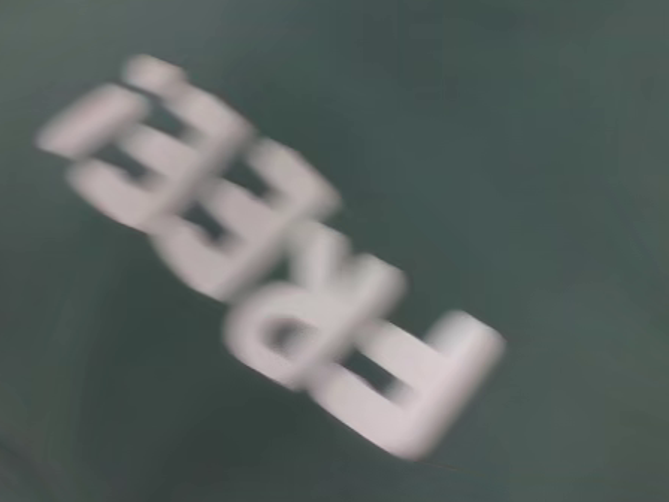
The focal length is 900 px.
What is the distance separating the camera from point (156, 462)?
0.267 m

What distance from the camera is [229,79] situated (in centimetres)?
32.3

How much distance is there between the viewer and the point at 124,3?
0.349m

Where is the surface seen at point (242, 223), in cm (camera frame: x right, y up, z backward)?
(-3.0, 0.9, -29.7)

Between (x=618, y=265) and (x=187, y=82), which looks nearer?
(x=618, y=265)

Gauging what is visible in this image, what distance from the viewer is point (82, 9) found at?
35.3 centimetres

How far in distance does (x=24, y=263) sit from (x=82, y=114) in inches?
2.41

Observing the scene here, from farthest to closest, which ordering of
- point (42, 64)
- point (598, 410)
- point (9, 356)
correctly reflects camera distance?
point (42, 64)
point (9, 356)
point (598, 410)

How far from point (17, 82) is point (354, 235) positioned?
15.1cm

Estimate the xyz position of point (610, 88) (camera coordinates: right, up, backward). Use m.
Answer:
(0.089, 0.052, -0.294)

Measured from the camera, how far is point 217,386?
274 mm

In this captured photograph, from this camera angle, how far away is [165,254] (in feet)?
0.973

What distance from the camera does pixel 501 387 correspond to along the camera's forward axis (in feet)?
0.848

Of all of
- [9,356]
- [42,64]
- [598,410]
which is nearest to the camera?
[598,410]

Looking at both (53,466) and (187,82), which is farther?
(187,82)

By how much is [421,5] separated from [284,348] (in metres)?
0.134

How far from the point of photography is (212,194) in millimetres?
303

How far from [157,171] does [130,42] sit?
6.0cm

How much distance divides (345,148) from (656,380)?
4.74 inches

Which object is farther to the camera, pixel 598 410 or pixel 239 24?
pixel 239 24

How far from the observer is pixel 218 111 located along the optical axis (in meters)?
0.318

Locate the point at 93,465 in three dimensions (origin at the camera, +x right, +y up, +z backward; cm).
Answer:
(-7.2, -6.4, -27.0)

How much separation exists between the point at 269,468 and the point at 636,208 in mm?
134
